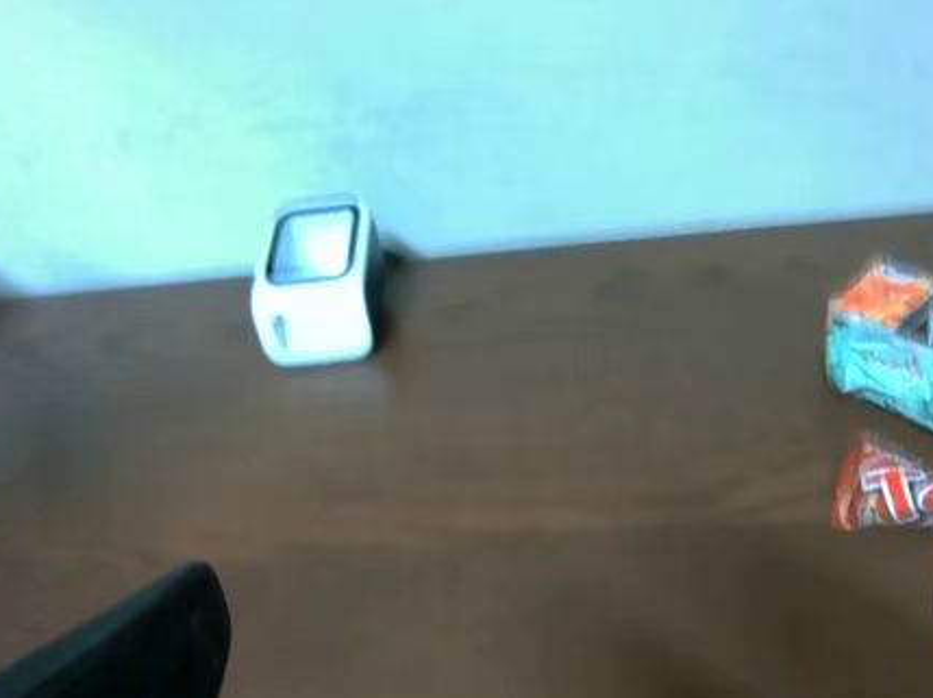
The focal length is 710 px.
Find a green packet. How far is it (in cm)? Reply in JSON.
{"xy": [886, 368], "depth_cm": 44.5}
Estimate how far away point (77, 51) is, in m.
0.56
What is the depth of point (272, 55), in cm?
56.8
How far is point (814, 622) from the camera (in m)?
0.34
